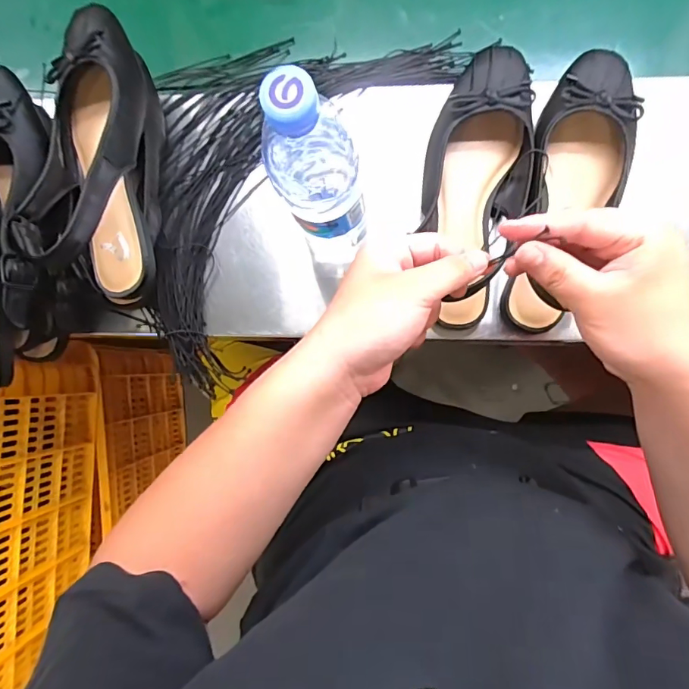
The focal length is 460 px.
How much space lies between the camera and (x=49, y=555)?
0.77 metres

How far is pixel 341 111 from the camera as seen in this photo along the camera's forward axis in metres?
0.45

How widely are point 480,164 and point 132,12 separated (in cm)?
40.0

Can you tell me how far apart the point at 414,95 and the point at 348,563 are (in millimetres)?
413

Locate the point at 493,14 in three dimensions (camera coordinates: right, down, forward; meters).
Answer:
(0.150, -0.331, 0.472)

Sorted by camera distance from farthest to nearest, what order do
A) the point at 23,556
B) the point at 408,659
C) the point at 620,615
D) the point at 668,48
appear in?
the point at 23,556 > the point at 668,48 > the point at 620,615 > the point at 408,659

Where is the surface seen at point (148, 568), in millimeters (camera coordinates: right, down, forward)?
(-132, 151, 306)

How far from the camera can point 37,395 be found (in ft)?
2.41

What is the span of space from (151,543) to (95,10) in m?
0.43

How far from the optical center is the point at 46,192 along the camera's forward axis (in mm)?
384

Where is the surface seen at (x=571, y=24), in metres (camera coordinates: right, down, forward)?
(0.225, -0.315, 0.463)

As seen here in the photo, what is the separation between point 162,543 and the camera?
1.010 ft

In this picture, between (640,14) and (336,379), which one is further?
(640,14)

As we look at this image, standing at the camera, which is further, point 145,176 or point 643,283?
point 145,176

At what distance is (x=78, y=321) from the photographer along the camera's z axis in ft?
1.48

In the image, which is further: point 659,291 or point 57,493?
point 57,493

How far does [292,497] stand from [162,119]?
0.38 metres

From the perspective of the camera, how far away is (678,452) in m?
0.31

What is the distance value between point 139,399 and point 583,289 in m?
0.98

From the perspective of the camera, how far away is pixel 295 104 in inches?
10.03

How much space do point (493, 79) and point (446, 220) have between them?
0.399 ft

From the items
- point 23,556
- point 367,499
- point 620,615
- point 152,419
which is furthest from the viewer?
point 152,419

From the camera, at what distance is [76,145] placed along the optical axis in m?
0.42
